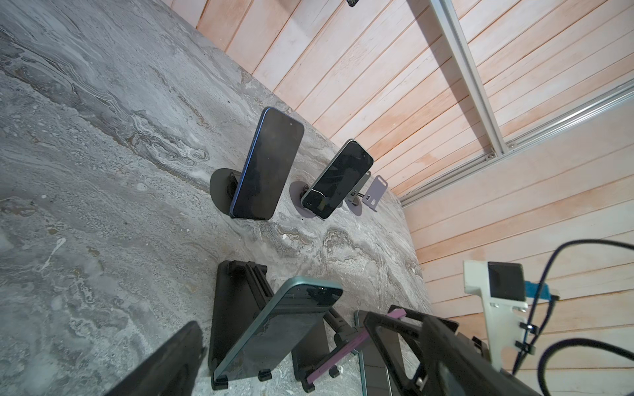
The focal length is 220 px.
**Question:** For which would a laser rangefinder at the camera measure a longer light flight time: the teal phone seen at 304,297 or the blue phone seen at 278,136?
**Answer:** the blue phone

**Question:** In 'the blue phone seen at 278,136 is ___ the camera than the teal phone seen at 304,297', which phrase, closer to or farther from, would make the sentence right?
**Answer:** farther from

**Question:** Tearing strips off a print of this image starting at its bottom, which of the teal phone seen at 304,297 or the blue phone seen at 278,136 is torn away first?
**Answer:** the teal phone

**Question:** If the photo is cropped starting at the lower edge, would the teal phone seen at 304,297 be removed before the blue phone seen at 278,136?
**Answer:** yes

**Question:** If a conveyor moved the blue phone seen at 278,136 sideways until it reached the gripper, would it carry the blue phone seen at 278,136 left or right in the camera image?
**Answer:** right

